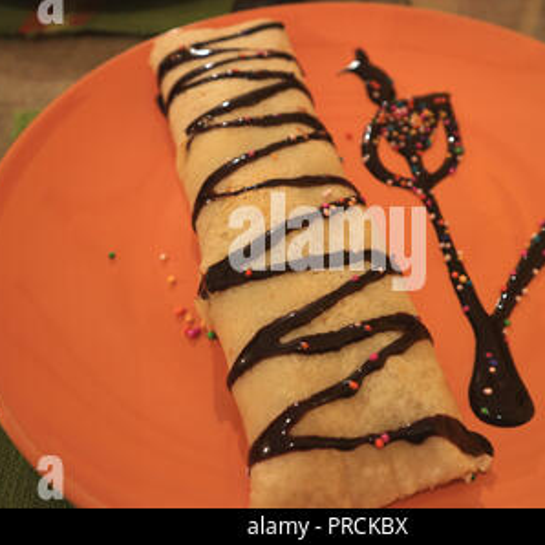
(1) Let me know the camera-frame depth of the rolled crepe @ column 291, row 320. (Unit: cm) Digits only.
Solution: 24
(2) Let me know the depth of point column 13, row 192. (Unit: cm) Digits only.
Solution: 29
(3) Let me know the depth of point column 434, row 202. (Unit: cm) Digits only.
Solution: 31
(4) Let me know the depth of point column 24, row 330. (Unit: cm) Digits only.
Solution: 25
